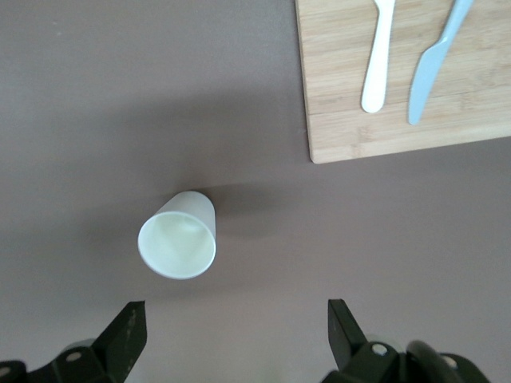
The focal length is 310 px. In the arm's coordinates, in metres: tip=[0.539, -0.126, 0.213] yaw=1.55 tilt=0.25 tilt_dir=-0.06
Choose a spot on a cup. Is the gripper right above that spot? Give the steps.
Cup: pixel (176, 238)
Spot straight below the gripper: (247, 177)
Error right in the image ≈ -0.083 m
Error up in the image ≈ -0.064 m
Image right, in the arm's axes = (cos(yaw), sin(yaw)) = (cos(1.55), sin(1.55)) = (0.021, 1.000)
Image up, in the arm's axes = (-sin(yaw), cos(yaw)) = (-1.000, 0.021)
Move = error right × image right + error up × image up = -0.083 × (0.021, 1.000) + (-0.064) × (-1.000, 0.021) = (0.062, -0.084) m
Goal = tip + move = (0.539, -0.126) + (0.062, -0.084) = (0.601, -0.210) m
Length of the move = √(0.062² + (-0.084)²) = 0.104 m
Lined up (within 0.02 m)? 0.104 ≥ 0.02, so no
